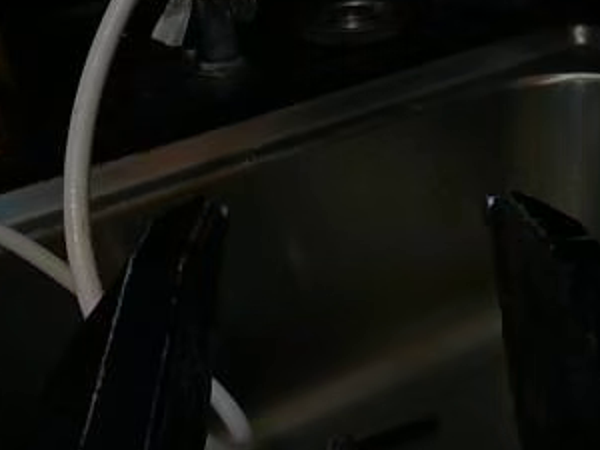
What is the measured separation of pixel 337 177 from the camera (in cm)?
49.9

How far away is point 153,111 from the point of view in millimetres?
490

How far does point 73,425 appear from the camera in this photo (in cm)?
7.0

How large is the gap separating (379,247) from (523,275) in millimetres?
437

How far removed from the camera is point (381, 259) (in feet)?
1.760

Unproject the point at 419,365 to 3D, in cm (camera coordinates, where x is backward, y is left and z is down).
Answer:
(-56.8, -8.1, 9.4)

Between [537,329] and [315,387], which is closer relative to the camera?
[537,329]

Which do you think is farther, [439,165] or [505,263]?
[439,165]

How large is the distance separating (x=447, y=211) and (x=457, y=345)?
0.098 metres

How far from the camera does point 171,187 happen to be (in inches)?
18.27

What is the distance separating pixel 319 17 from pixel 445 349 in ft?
0.826

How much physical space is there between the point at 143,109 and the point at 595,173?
0.312 metres

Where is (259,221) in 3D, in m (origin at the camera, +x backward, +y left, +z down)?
(-0.488, 0.025, -0.003)

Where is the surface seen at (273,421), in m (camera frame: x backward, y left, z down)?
(-0.543, 0.018, 0.126)

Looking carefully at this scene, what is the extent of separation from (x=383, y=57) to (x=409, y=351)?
202 mm

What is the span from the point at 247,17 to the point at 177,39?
0.049 metres

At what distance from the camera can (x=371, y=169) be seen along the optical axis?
1.662 feet

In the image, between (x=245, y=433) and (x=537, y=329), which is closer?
(x=537, y=329)

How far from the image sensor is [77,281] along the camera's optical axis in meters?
0.336

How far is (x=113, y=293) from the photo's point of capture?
8.7 centimetres

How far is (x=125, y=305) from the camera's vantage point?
0.082m
